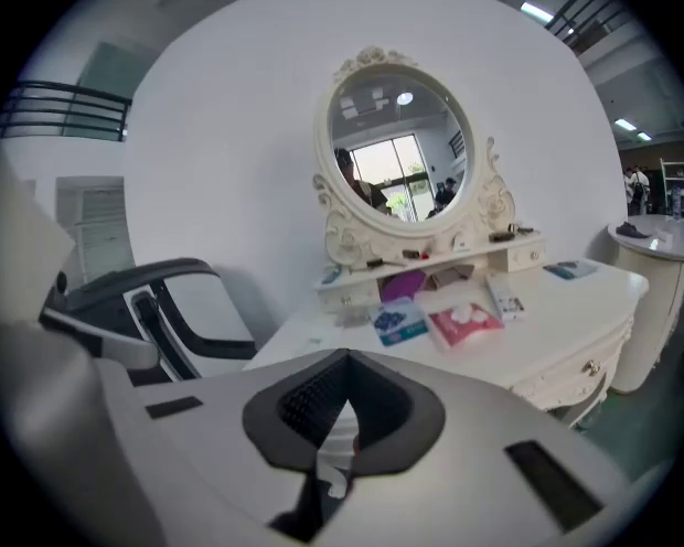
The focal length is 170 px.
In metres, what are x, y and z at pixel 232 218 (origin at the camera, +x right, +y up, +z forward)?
(-0.453, 0.223, 0.599)

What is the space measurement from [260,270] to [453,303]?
672mm

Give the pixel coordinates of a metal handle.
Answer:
[592,368]

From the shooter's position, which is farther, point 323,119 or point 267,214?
point 267,214

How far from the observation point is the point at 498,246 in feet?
1.099

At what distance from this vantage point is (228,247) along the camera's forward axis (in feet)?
2.101

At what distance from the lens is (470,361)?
18.3 cm

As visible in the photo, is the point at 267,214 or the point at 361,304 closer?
the point at 361,304

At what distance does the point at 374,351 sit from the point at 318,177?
1.683 feet

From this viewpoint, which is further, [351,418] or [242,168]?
[242,168]

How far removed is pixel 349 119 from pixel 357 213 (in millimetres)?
335

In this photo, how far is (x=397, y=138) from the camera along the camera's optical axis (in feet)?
1.458

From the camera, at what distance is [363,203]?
0.474 m

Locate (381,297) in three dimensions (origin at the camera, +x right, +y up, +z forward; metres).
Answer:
(0.106, -0.065, 0.442)

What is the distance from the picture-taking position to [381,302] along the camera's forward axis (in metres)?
0.432

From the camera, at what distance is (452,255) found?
37.7 cm

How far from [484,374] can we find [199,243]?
1.037 m

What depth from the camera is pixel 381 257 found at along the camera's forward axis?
0.509 metres
